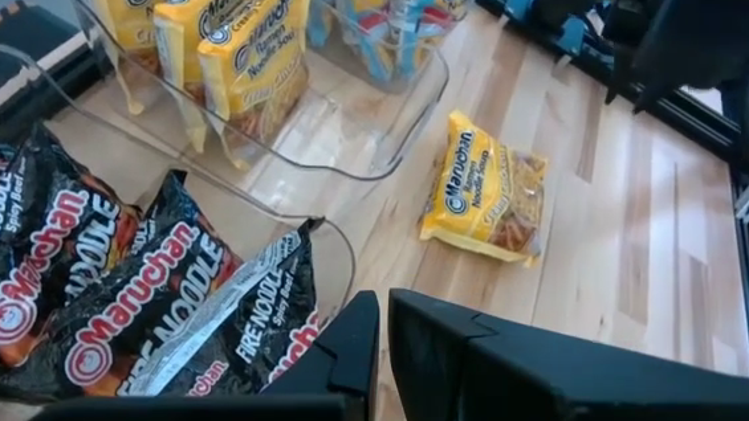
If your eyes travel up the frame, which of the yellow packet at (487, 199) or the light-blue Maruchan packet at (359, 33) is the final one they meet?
the light-blue Maruchan packet

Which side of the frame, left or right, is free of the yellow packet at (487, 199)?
left

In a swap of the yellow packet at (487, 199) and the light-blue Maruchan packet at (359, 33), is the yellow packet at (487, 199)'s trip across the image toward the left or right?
left

